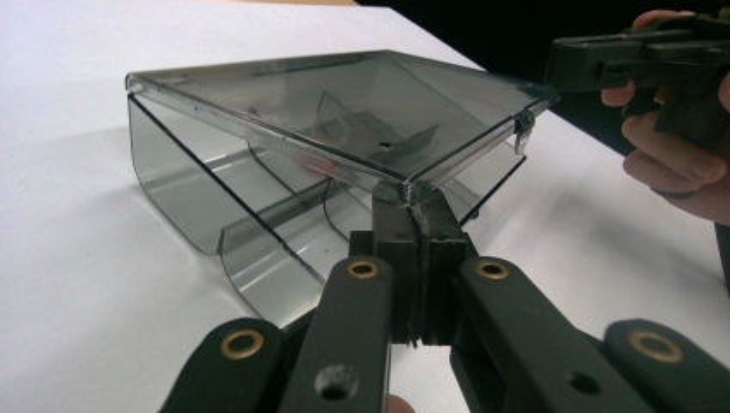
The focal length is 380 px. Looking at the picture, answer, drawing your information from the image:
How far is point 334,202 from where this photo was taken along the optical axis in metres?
0.204

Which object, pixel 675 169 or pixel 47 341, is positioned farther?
pixel 675 169

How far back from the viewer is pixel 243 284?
149 millimetres

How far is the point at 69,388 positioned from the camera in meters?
0.109

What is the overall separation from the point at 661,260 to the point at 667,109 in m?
0.150

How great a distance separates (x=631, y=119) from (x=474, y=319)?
25.8cm

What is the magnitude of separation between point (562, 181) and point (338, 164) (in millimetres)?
309

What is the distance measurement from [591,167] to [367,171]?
381 millimetres

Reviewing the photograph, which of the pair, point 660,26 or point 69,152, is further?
point 660,26

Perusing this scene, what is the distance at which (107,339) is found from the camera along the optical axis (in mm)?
121

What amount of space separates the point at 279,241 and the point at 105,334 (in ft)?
0.219

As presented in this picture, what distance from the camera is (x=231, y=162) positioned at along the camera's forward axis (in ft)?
0.655

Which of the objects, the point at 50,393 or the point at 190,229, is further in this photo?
the point at 190,229

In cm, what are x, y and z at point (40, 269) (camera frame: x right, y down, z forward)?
(-11.3, 2.2, 12.9)

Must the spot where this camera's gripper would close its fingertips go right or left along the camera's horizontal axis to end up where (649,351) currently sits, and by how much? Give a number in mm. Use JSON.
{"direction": "right", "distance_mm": 32}

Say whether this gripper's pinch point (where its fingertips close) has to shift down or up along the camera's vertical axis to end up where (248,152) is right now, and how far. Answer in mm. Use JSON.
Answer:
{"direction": "up", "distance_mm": 33}

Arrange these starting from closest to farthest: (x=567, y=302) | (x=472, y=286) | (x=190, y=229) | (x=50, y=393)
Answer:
1. (x=472, y=286)
2. (x=50, y=393)
3. (x=190, y=229)
4. (x=567, y=302)

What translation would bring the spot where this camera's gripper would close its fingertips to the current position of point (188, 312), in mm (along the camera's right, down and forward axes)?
(-75, 37, 25)

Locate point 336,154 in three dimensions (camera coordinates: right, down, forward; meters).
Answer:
(-0.007, -0.014, 0.096)

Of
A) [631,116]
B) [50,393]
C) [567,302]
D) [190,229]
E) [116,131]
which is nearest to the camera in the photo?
[50,393]

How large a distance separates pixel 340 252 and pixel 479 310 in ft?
0.405

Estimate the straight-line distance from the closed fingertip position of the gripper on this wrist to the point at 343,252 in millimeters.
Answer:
78

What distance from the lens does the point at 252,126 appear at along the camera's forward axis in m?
0.112

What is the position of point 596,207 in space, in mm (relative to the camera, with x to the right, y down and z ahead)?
(205, 1, 328)

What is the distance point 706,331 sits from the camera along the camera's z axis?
0.255 metres

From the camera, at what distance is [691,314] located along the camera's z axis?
264 mm

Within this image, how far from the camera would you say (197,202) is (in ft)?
0.455
